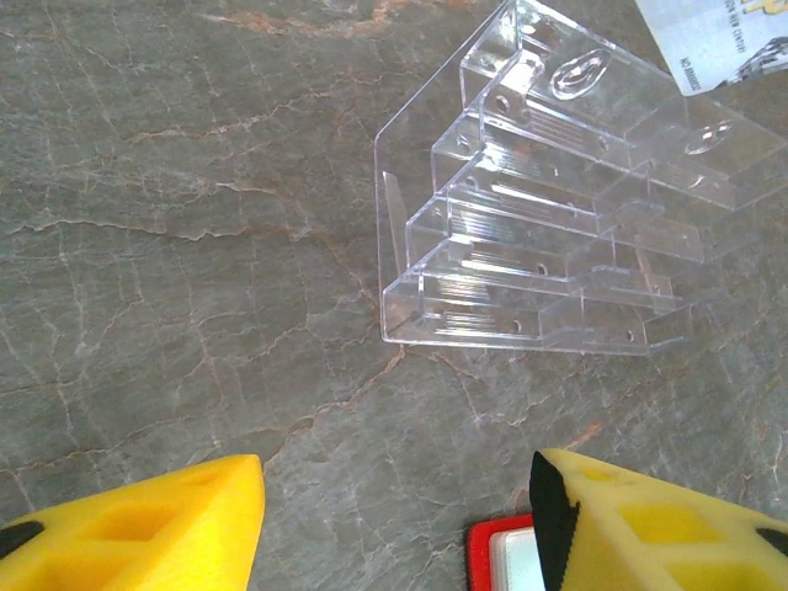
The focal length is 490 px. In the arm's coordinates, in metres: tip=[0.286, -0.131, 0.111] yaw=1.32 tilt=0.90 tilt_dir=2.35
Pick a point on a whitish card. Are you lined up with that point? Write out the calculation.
Whitish card: at (708, 43)
Spot straight below the gripper: (246, 460)
Gap right in the image ~ 0.121 m
Gap up in the image ~ 0.143 m
Image right, in the arm's axes = (cos(yaw), sin(yaw)) = (cos(1.32), sin(1.32)) = (0.248, 0.969)
Image up, in the arm's axes = (-sin(yaw), cos(yaw)) = (-0.969, 0.248)
Move = gap right * image right + gap up * image up = 0.121 * (0.248, 0.969) + 0.143 * (-0.969, 0.248) = (-0.109, 0.153) m
New position = tip + move = (0.286, -0.131) + (-0.109, 0.153) = (0.177, 0.022) m
Length of the move = sqrt((-0.109)**2 + 0.153**2) = 0.188 m
Lined up (within 0.02 m)? 0.188 >= 0.02, so no
